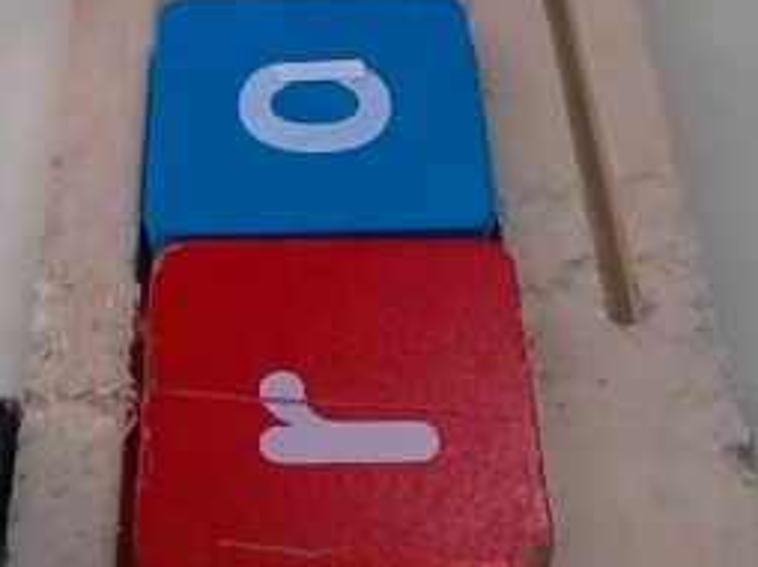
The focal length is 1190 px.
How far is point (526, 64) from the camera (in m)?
0.119
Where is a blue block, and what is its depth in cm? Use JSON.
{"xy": [308, 114], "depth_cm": 11.0}
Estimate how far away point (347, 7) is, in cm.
11.8
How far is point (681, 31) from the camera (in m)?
0.129
